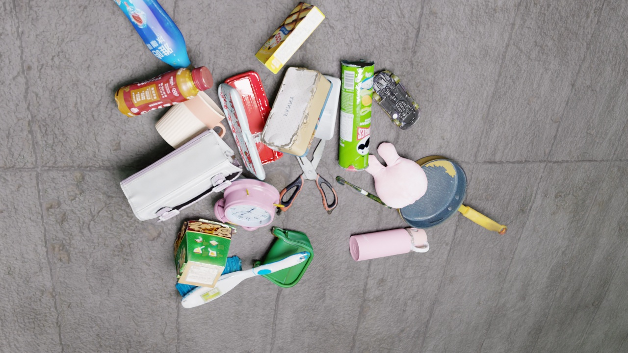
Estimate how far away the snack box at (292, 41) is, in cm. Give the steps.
Edges: (315, 6), (264, 65)
True span across the view ≈ 14.7 cm
Span in pixels = sqrt((315 - 264)^2 + (65 - 6)^2) = 78 px
Focal length ≈ 450 px
Distance = focal length * true span / span in pixels = 450 * 14.7 / 78 = 84.8 cm
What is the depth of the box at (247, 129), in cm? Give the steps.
Edges: (227, 78), (264, 179)
True span across the view ≈ 21.5 cm
Span in pixels = sqrt((264 - 227)^2 + (179 - 78)^2) = 108 px
Distance = focal length * true span / span in pixels = 450 * 21.5 / 108 = 89.6 cm
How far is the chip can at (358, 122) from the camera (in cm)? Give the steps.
Edges: (358, 61), (354, 170)
True span across the view ≈ 23.8 cm
Span in pixels = sqrt((358 - 354)^2 + (170 - 61)^2) = 109 px
Distance = focal length * true span / span in pixels = 450 * 23.8 / 109 = 98.3 cm
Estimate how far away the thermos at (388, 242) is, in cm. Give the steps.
Edges: (349, 248), (427, 238)
True span across the view ≈ 20.2 cm
Span in pixels = sqrt((427 - 349)^2 + (248 - 238)^2) = 79 px
Distance = focal length * true span / span in pixels = 450 * 20.2 / 79 = 115.1 cm
